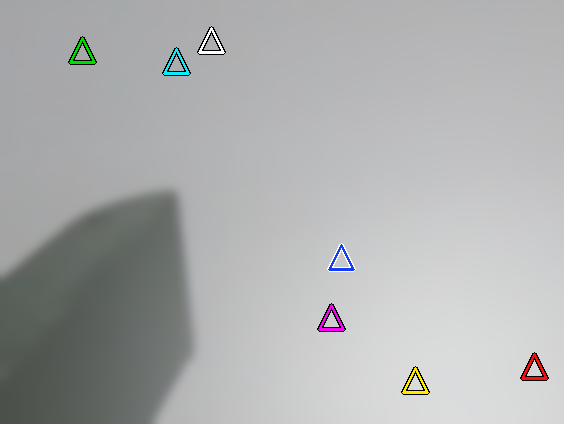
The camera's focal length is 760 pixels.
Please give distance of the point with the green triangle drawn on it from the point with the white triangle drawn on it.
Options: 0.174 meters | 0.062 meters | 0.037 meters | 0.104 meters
0.037 meters

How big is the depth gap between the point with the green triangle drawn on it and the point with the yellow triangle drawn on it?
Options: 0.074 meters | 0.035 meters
0.074 meters

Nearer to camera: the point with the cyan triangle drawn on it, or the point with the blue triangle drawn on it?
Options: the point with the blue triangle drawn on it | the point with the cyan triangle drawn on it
the point with the blue triangle drawn on it

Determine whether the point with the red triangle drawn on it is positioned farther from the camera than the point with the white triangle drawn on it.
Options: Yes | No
No

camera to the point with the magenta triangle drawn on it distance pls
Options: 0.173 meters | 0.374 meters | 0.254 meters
0.173 meters

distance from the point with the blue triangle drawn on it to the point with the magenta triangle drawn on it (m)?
0.016 meters

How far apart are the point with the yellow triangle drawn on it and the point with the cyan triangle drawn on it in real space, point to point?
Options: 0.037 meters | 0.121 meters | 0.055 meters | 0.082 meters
0.121 meters

